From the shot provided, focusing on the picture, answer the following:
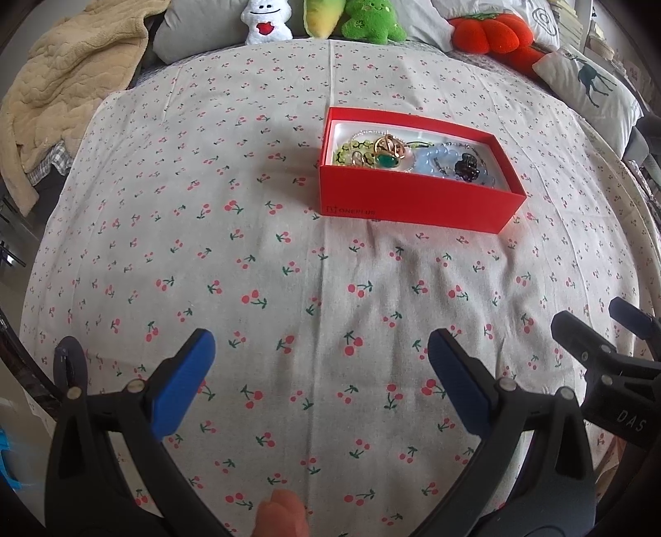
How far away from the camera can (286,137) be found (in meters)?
0.259

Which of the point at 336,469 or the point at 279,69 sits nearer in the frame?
the point at 336,469

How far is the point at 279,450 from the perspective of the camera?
0.123 m

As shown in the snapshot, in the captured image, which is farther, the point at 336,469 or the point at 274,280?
the point at 274,280

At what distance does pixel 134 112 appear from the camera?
34.5 cm

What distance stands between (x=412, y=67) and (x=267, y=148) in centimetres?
30.3

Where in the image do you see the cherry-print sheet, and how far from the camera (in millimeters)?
(288, 269), 186 millimeters

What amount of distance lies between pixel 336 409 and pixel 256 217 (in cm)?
15.8

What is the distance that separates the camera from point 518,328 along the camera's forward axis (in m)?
0.155

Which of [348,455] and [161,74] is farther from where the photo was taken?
[161,74]

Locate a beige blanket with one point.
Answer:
(62,83)

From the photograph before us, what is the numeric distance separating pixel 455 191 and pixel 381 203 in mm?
60

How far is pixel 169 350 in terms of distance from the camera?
0.514ft

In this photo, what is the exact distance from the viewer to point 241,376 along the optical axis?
0.491 ft

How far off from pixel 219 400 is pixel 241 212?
15.0cm

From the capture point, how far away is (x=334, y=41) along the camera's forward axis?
353mm

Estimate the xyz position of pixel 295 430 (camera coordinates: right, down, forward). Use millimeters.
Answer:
(-15, 105, 130)

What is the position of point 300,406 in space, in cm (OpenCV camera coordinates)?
(-1.2, 9.1, 13.9)

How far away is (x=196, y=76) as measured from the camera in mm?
336

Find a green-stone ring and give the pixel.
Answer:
[386, 160]

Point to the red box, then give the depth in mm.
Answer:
[413, 198], 184 mm
